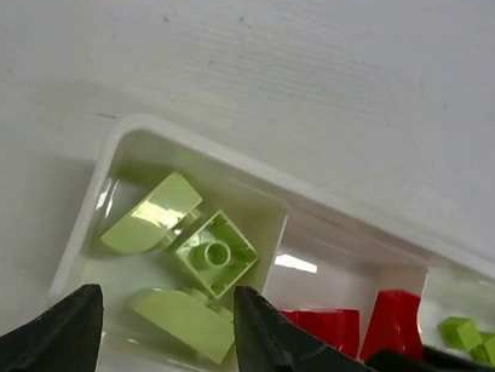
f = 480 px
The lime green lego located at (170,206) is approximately 2.3 centimetres in width.
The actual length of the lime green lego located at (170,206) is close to 4.5 centimetres.
